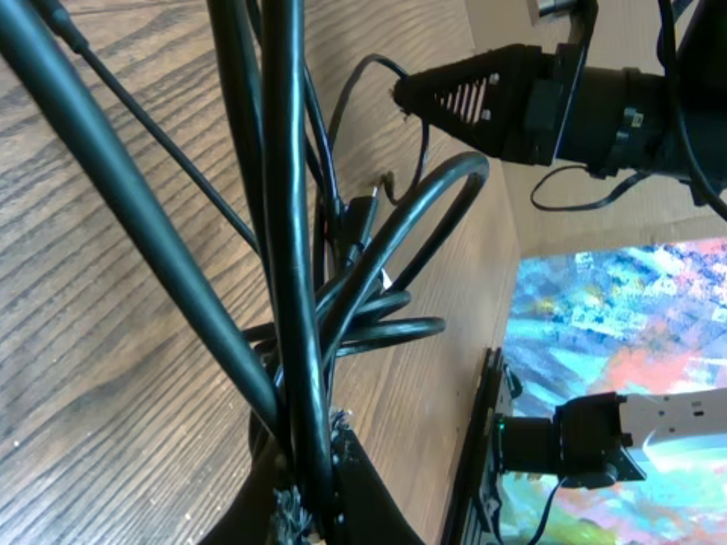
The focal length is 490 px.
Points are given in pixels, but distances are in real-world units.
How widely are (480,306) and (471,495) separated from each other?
0.276m

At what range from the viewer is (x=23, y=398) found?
155 mm

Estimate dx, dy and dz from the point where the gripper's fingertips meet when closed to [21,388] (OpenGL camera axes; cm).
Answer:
(-10.6, -0.5, -6.0)

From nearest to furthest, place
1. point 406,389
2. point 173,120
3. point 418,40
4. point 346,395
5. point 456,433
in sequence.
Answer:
point 173,120
point 346,395
point 406,389
point 456,433
point 418,40

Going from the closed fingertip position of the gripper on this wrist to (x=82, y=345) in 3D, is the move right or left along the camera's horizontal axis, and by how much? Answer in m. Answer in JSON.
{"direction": "left", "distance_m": 0.097}

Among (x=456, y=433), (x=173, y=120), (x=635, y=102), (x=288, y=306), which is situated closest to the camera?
(x=288, y=306)

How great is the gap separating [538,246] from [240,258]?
92.8 cm

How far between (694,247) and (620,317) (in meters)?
0.193

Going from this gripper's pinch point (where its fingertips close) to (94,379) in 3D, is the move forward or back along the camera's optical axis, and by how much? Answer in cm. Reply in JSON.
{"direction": "forward", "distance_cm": 8.5}

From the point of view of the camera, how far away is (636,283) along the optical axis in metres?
1.063

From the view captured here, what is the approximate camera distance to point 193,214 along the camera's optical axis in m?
0.235

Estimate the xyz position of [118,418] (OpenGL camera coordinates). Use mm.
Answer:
(-97, -58, -186)

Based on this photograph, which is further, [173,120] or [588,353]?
[588,353]

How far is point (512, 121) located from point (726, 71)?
102 mm

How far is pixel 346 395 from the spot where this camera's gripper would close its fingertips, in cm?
25.9

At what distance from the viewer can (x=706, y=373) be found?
107.1 cm

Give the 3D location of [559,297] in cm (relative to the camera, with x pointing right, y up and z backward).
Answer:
(42.8, -5.5, -111.6)

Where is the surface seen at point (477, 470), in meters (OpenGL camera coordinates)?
(0.121, -0.212, -0.536)

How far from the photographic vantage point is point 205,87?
252 millimetres

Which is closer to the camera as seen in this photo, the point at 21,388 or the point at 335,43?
the point at 21,388

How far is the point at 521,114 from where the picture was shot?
28.9cm

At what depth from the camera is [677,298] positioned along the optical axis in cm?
105.0

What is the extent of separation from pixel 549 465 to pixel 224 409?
0.409m

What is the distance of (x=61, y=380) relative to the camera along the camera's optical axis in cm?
16.7

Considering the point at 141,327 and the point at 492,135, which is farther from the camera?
the point at 492,135

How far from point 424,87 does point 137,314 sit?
0.224 m

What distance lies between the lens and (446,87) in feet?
1.026
